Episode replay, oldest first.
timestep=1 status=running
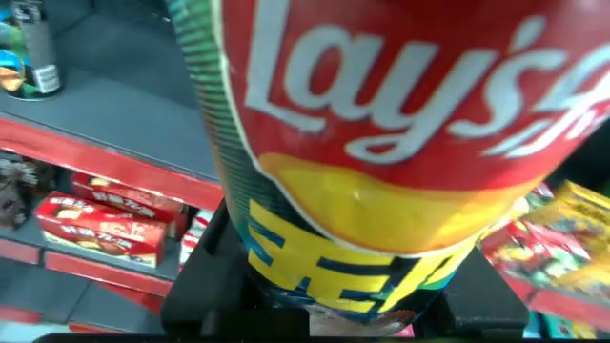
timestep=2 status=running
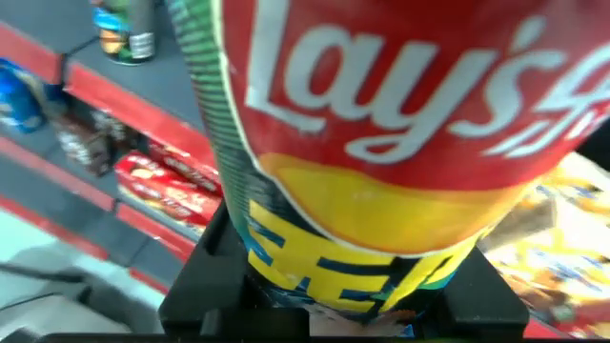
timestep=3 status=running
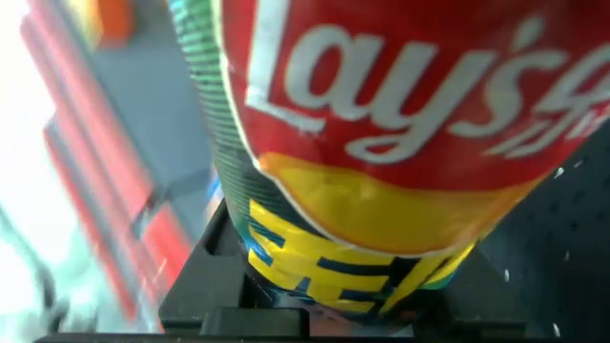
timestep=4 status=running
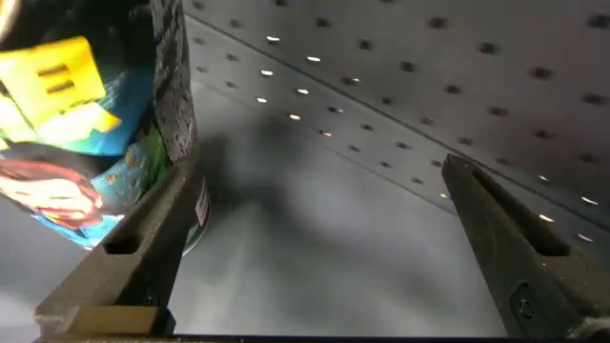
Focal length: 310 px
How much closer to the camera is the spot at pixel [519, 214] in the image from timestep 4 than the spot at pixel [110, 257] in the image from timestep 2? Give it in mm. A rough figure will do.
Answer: 957 mm
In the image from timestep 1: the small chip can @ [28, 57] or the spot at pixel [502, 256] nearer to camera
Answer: The small chip can @ [28, 57]
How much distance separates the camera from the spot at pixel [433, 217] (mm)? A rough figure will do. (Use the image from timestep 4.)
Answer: 240 mm
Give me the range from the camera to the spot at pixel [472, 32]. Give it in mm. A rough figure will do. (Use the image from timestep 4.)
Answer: 144 mm
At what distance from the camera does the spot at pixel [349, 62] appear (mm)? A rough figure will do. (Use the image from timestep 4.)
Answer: 182 mm
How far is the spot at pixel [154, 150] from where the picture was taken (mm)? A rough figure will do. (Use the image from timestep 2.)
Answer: 716 mm
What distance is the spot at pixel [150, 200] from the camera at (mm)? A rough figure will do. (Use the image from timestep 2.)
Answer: 711 mm
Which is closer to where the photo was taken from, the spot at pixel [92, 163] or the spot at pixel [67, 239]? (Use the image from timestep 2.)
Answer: The spot at pixel [92, 163]
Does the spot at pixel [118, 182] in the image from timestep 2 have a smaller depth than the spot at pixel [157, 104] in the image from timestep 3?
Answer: Nope
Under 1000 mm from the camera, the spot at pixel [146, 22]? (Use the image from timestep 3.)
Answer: Yep
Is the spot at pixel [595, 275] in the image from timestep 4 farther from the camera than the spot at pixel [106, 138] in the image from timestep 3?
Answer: Nope
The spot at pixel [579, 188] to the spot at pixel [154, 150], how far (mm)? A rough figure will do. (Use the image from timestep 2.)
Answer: 765 mm
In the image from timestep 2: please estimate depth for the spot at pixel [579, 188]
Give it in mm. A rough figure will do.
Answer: 392 mm
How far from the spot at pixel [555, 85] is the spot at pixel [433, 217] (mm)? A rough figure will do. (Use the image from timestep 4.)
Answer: 123 mm
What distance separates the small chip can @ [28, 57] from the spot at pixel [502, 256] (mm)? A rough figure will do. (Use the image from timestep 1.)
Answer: 700 mm
